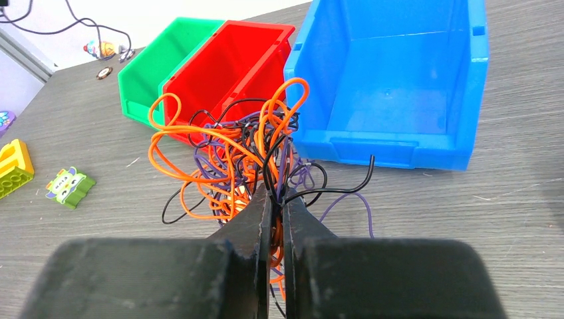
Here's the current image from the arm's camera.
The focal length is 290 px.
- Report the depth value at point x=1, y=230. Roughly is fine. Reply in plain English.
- Point x=1, y=230 appears at a camera distance of 44 cm.
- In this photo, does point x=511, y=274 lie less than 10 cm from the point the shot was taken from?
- no
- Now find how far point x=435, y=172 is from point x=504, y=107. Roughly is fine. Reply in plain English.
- Point x=504, y=107 and point x=435, y=172 are 10 cm apart.
